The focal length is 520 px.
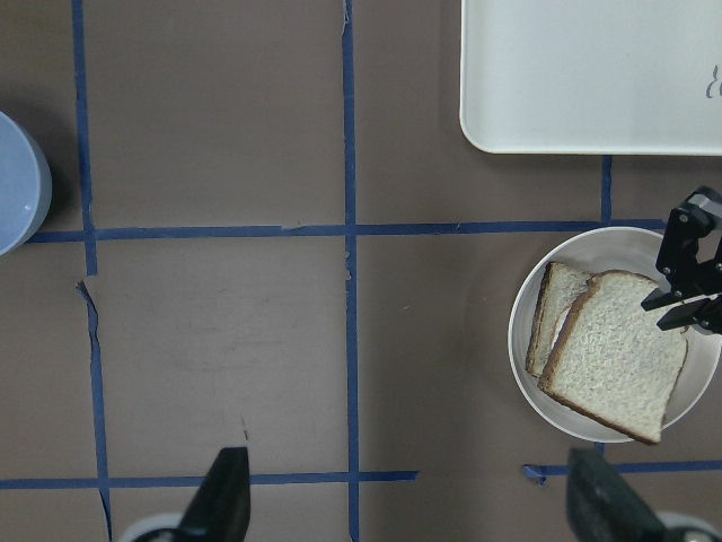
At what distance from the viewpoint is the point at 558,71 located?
1.568ft

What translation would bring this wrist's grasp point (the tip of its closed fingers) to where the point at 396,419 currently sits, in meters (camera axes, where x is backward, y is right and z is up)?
(-0.343, 0.019, -0.083)

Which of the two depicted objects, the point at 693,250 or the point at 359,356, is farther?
the point at 359,356

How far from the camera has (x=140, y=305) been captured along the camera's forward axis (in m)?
0.488

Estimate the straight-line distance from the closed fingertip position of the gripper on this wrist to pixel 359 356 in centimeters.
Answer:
33.8

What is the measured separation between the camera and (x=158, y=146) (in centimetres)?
47.6

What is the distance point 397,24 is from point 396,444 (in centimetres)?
39.1

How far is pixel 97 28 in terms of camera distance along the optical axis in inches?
18.37

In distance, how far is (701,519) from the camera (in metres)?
0.522

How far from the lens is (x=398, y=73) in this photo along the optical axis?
1.563 ft

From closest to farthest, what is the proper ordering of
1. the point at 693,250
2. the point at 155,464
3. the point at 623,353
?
the point at 693,250
the point at 623,353
the point at 155,464

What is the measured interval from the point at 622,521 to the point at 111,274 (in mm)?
474

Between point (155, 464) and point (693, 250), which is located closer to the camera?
point (693, 250)

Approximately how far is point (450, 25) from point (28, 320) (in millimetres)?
474

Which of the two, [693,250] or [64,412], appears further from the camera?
[64,412]

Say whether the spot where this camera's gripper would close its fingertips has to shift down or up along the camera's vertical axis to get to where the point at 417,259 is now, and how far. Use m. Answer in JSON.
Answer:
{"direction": "up", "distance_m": 0.071}

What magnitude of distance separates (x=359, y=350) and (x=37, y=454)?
32.2cm

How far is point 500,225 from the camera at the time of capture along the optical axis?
49.0 centimetres

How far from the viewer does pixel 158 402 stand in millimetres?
495

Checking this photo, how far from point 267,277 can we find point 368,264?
0.094 meters

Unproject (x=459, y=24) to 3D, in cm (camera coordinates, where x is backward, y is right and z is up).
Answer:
(-47.4, 8.7, 22.5)

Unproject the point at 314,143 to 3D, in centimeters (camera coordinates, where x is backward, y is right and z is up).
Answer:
(-48.0, -4.6, 11.8)

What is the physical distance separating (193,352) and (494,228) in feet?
1.004

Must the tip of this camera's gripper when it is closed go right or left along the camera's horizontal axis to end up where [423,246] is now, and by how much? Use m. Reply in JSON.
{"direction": "right", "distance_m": 0.043}

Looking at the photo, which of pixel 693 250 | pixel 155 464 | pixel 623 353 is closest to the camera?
pixel 693 250

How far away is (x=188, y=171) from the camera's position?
0.479 metres

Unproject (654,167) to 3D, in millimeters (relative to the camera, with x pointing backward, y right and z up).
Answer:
(-490, 273, 99)
